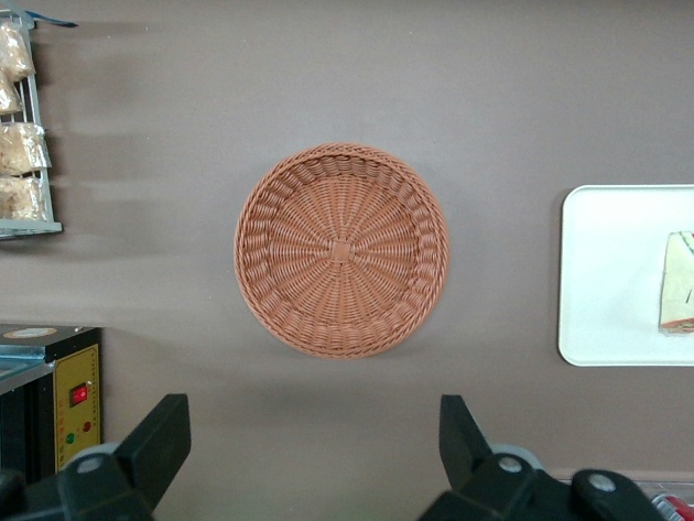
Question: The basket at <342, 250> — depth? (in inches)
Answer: It's 24.6 inches away.

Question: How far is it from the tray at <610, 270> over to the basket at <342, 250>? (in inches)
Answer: Roughly 15.6 inches in a straight line.

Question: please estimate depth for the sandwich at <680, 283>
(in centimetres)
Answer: 61.7 centimetres or so.

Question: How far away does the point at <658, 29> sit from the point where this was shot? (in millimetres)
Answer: 601 millimetres.

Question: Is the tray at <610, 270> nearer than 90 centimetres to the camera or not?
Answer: yes

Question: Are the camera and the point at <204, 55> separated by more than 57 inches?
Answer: no

